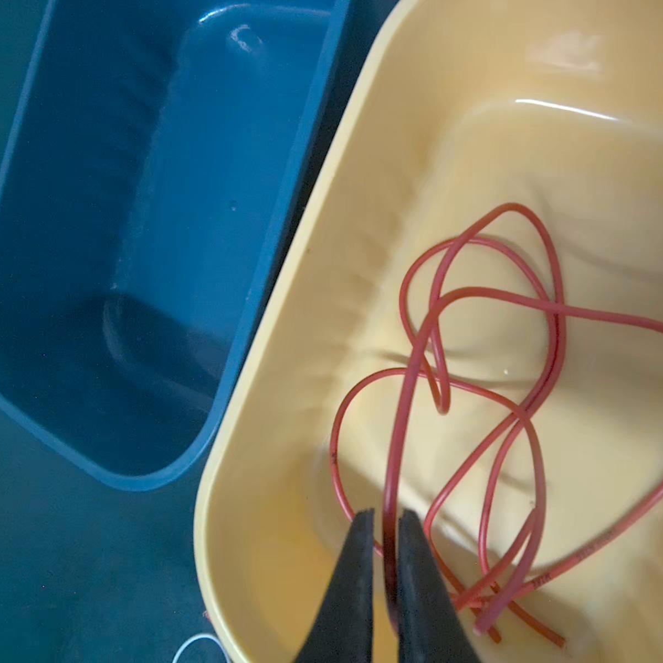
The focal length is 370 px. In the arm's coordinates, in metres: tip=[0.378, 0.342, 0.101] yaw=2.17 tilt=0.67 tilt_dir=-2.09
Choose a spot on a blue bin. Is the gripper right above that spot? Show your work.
Blue bin: pixel (184, 102)
Spot straight below the gripper: (434, 463)
Error right in the picture ~ -0.156 m
Error up in the picture ~ 0.196 m
Picture right, in the arm's axes = (cos(yaw), sin(yaw)) = (cos(2.17), sin(2.17)) = (-0.564, 0.826)
Picture up, in the arm's axes = (-sin(yaw), cos(yaw)) = (-0.826, -0.564)
Move = error right * picture right + error up * picture up = -0.156 * (-0.564, 0.826) + 0.196 * (-0.826, -0.564) = (-0.074, -0.239) m
New position = tip + move = (0.378, 0.342) + (-0.074, -0.239) = (0.304, 0.103) m
Distance to move = sqrt((-0.074)**2 + (-0.239)**2) = 0.250 m
Lined up (within 0.02 m)? 0.250 >= 0.02, so no
